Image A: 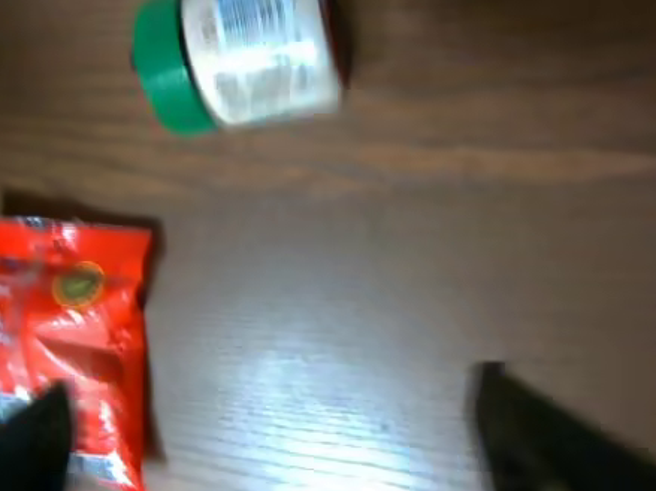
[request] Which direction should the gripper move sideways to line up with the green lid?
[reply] left
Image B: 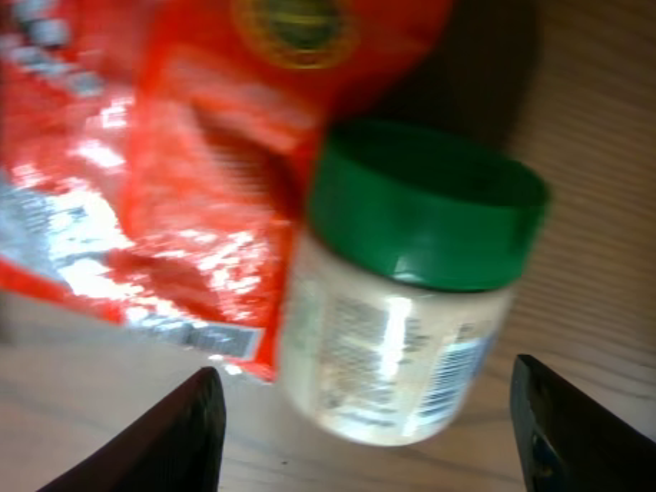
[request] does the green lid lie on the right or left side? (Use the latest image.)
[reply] right
